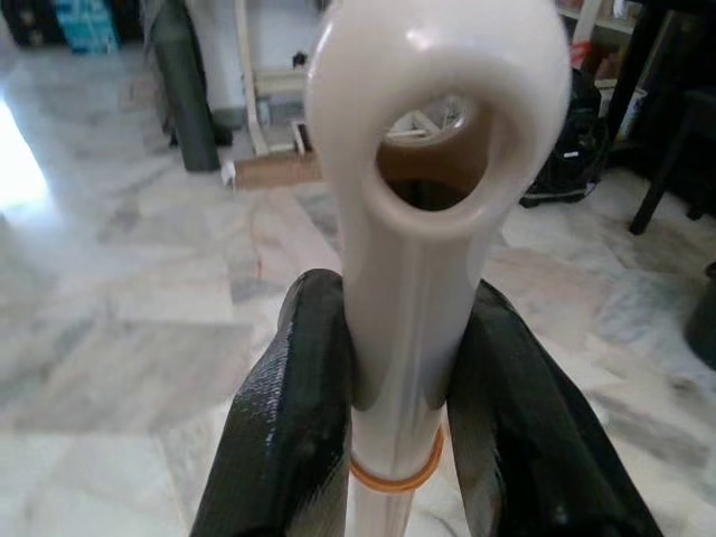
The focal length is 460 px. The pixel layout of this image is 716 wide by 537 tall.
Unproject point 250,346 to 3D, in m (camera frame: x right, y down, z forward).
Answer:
(-0.257, 0.180, 1.047)

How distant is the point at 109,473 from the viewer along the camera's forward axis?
82.6cm

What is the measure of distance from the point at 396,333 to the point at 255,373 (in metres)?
0.023

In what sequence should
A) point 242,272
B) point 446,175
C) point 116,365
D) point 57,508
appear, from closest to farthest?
point 446,175, point 57,508, point 116,365, point 242,272

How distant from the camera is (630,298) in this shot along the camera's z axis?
3.951 ft

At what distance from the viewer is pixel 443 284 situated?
65mm

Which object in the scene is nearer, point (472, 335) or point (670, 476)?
point (472, 335)

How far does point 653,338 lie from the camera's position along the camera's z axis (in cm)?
109.5

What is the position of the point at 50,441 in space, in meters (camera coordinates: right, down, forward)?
(-0.591, 0.329, 0.863)

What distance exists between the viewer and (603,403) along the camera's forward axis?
948 mm

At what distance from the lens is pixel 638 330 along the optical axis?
1.114m

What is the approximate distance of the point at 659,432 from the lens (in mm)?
903

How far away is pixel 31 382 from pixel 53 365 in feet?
0.160

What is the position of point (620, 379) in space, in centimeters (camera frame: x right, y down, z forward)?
(56.3, 24.5, 99.5)

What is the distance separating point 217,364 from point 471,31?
1027 millimetres

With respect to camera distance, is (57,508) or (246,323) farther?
(246,323)

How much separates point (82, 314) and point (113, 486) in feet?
1.540

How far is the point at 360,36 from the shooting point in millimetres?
69

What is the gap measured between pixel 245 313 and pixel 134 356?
0.260m

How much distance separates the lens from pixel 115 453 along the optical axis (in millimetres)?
851

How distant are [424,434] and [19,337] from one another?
125.3 centimetres

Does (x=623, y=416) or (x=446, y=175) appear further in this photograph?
(x=623, y=416)

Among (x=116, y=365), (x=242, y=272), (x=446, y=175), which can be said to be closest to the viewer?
(x=446, y=175)
